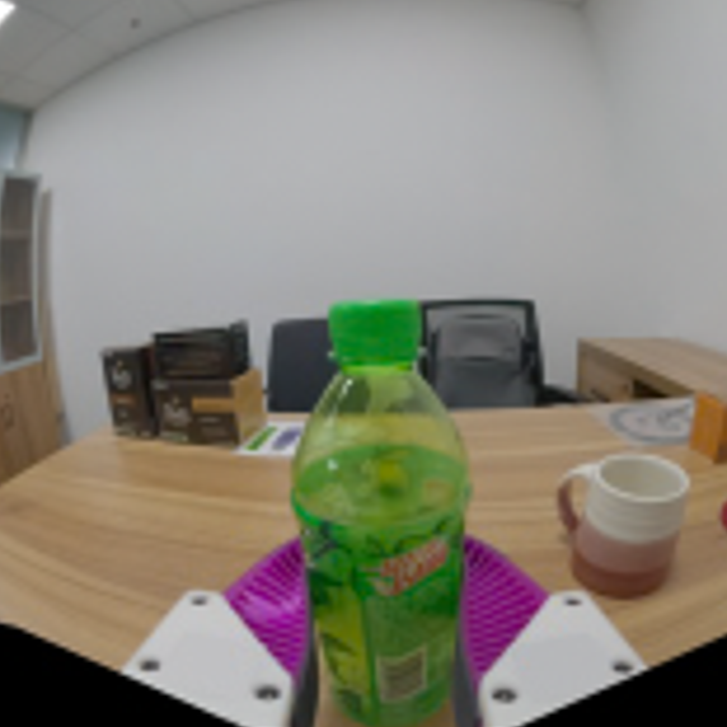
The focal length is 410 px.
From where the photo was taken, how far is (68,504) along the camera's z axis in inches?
14.28

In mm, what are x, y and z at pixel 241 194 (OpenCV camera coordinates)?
(-539, -738, 1633)

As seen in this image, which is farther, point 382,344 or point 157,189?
point 157,189

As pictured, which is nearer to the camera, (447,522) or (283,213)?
(447,522)

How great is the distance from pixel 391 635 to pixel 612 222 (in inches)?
74.73

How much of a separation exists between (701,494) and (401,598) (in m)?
0.39

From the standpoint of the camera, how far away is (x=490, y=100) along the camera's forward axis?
144.5 cm

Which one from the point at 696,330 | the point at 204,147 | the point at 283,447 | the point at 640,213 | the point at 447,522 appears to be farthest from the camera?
the point at 204,147

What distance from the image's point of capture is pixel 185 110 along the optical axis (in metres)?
1.58

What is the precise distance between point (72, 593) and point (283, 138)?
70.20 inches

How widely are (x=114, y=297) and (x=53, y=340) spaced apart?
0.59m

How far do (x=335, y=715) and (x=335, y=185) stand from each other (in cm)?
171.1

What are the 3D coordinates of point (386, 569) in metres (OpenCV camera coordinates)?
(0.006, 0.053, 0.096)

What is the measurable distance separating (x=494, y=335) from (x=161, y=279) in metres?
1.49

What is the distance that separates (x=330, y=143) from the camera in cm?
155.5

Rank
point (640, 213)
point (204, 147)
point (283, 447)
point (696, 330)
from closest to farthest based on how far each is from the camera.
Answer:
point (283, 447)
point (696, 330)
point (640, 213)
point (204, 147)

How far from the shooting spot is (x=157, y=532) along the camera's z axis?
329mm

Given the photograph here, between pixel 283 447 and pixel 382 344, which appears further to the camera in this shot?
pixel 283 447

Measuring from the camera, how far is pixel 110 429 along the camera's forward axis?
2.100ft

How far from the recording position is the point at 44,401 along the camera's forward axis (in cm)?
186.4

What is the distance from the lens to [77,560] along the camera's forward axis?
10.41 inches

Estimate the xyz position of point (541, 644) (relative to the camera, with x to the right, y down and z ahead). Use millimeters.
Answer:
(39, 63, 68)

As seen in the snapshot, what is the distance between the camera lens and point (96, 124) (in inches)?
64.23
